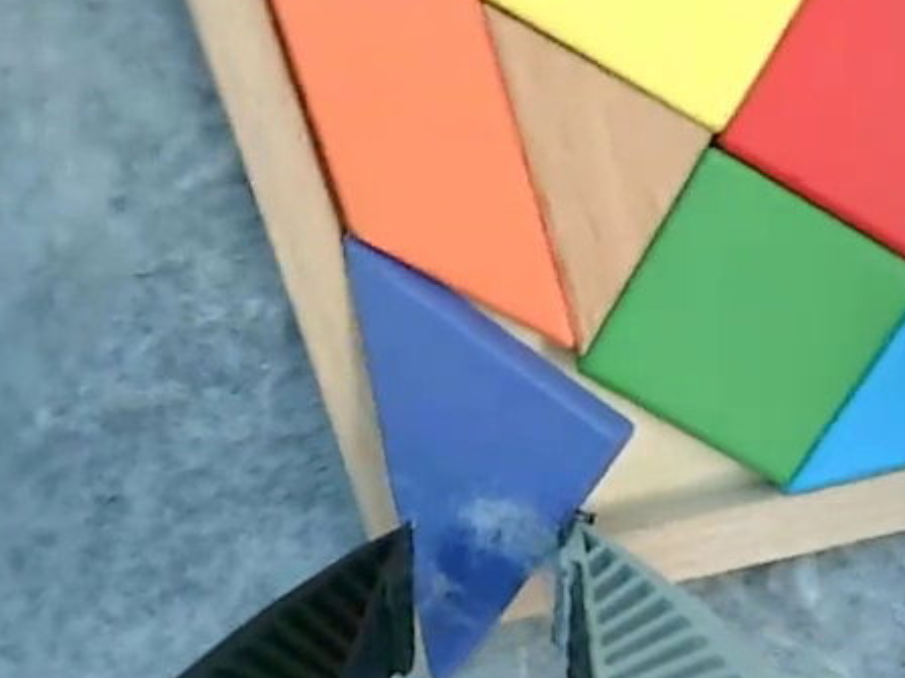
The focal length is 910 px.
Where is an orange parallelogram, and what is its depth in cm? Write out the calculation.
Position in the image: (409, 116)
Endpoints: (327, 162), (511, 100)
Size in pixels = √((511 - 327)² + (162 - 100)²) = 194 px
Actual size ≈ 2.6 cm
Distance = focal length · actual size / size in pixels = 910 · 2.6 / 194 = 12.2 cm
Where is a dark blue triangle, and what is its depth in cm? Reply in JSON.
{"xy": [469, 426], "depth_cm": 12.9}
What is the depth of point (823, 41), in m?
0.116
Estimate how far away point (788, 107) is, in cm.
11.8
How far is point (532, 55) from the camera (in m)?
0.119
